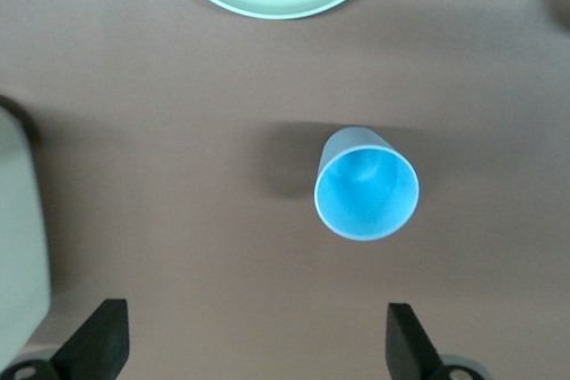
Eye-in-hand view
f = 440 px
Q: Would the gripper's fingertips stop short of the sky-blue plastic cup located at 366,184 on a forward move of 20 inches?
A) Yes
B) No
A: B)
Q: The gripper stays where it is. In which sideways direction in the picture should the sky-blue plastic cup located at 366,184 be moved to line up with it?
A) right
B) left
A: B)
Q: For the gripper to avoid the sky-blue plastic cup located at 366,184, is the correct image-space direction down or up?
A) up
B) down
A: B)
